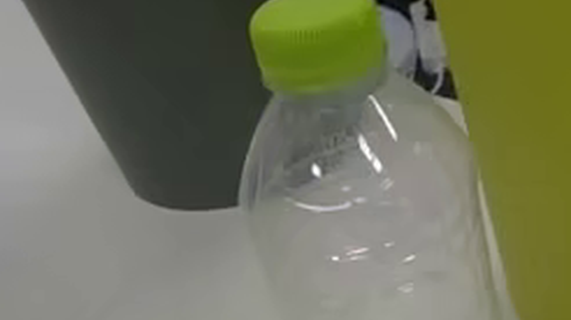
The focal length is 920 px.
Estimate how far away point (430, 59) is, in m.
2.101
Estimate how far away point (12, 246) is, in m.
0.545
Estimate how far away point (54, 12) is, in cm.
45.4
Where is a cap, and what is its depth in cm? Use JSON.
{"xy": [319, 38], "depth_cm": 20.9}
